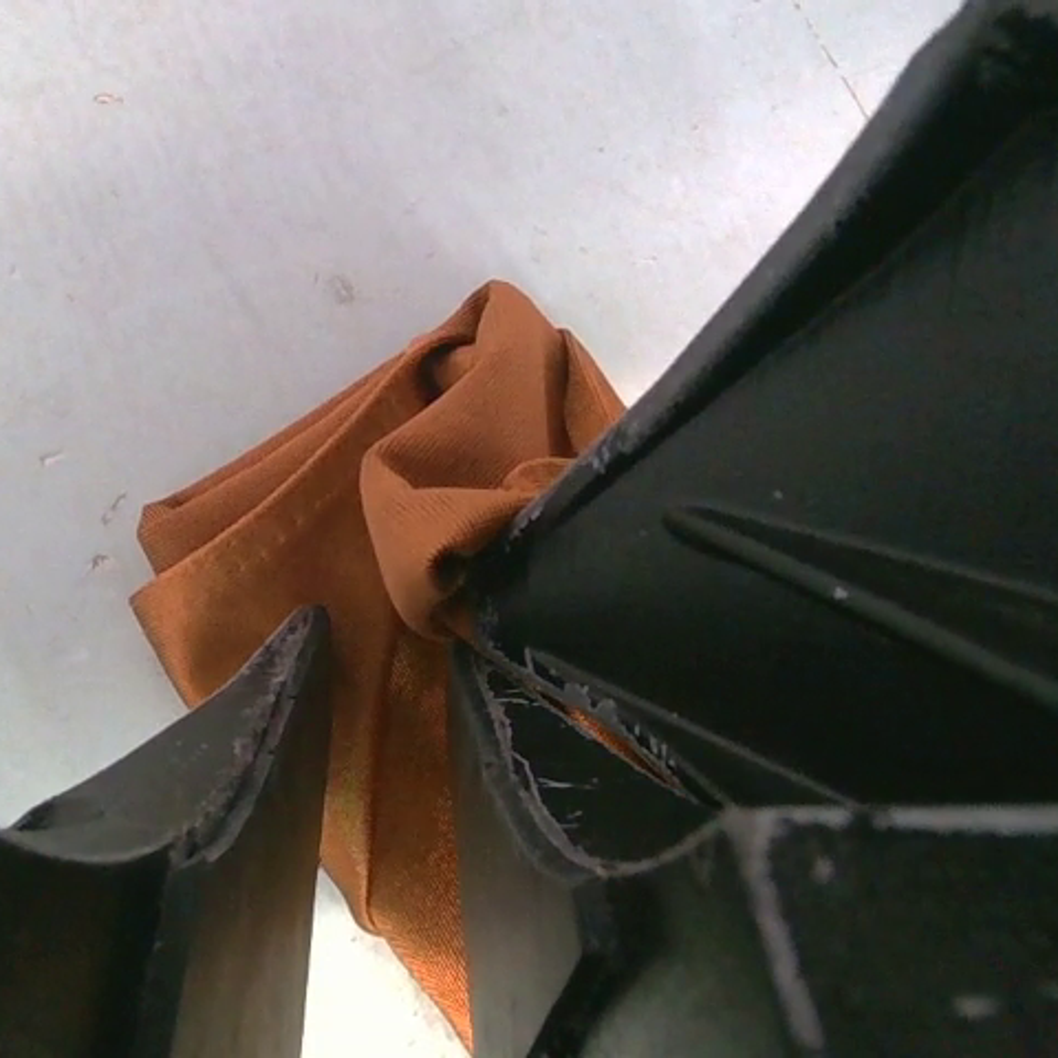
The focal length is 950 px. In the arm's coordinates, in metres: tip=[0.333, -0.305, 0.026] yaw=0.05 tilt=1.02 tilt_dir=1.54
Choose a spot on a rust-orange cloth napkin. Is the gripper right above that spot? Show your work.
Rust-orange cloth napkin: at (408, 452)
Spot straight below the gripper: (380, 645)
Error right in the picture ≈ 0.000 m
Error up in the picture ≈ 0.025 m
Picture right, in the arm's axes = (cos(yaw), sin(yaw)) = (cos(0.05), sin(0.05)) = (0.999, 0.050)
Picture up, in the arm's axes = (-sin(yaw), cos(yaw)) = (-0.050, 0.999)
Move = error right * picture right + error up * picture up = 0.000 * (0.999, 0.050) + 0.025 * (-0.050, 0.999) = (-0.001, 0.025) m
New position = tip + move = (0.333, -0.305) + (-0.001, 0.025) = (0.332, -0.280) m
Length of the move = sqrt((-0.001)^2 + 0.025^2) = 0.025 m
Lined up (within 0.02 m)? 0.025 >= 0.02, so no
